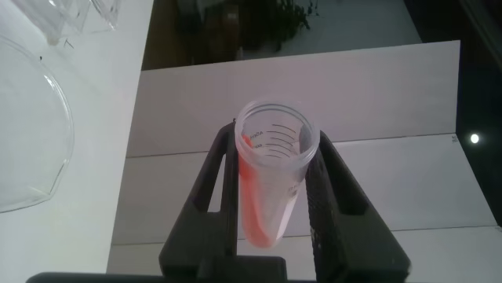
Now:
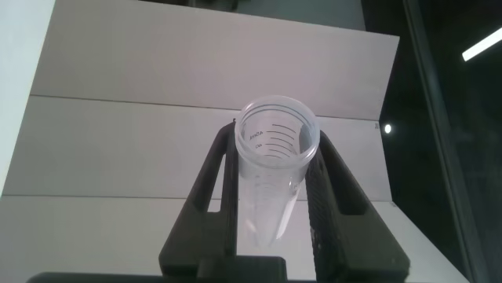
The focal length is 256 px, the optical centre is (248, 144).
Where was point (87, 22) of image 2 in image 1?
[157, 91]
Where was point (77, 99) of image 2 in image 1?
[154, 155]
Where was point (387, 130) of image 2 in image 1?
[474, 141]
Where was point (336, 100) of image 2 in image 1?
[397, 118]
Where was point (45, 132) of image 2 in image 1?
[132, 187]
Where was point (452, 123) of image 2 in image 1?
out of view
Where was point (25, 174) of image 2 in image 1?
[119, 225]
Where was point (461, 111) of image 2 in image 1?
out of view
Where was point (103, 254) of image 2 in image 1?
out of view
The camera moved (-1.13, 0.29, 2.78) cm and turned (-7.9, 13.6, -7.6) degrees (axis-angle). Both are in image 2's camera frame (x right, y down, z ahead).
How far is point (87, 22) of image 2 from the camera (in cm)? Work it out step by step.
Match in image 1: (157, 91)
Lens distortion: small
Corrected for the turn = (157, 91) rotated by (7.9, -13.6, 7.6) degrees = (87, 25)
Disparity in y = 25 - 22 = 3 px, too small to triangulate
Depth by eye ≈ 95.5 cm
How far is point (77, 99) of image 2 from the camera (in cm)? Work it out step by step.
Match in image 1: (154, 155)
Lens distortion: small
Corrected for the turn = (154, 155) rotated by (7.9, -13.6, 7.6) degrees = (78, 100)
Disparity in x = 78 - 77 = 1 px, too small to triangulate
Depth by eye ≈ 101.9 cm
